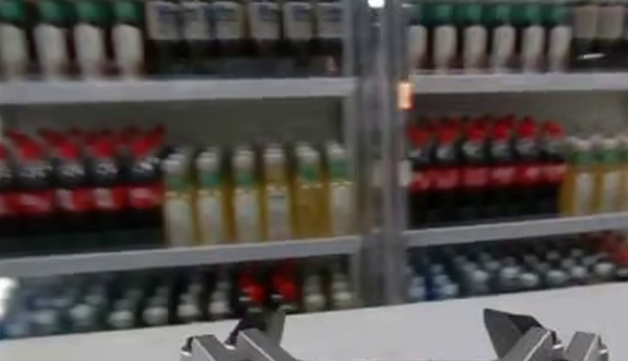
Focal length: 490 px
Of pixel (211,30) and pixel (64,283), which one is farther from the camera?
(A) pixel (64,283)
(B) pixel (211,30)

A

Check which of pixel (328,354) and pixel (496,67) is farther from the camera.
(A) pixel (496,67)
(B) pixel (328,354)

A

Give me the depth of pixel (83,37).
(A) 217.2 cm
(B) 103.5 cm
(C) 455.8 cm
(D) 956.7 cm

B

